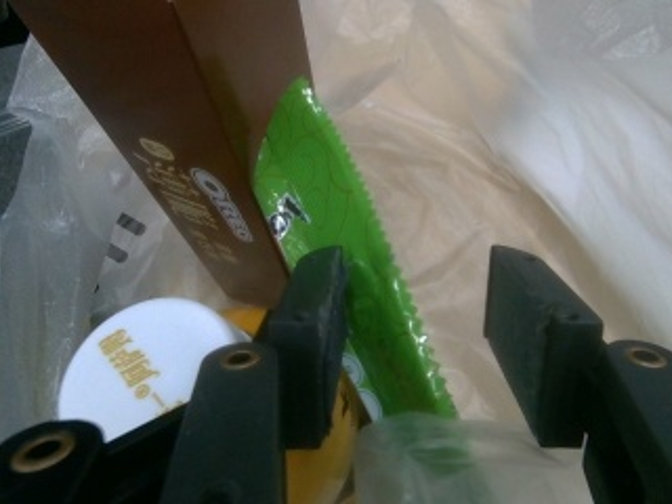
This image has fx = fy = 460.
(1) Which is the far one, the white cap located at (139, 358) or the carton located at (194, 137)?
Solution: the carton
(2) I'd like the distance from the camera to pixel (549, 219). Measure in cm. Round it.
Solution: 26 centimetres from the camera.
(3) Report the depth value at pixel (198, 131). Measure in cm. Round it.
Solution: Estimated at 13 centimetres.
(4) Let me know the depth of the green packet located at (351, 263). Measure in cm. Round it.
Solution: Estimated at 10 centimetres.
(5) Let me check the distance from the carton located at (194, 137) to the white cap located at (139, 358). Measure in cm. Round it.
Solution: Approximately 7 centimetres.
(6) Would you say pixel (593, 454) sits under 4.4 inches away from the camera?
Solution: yep
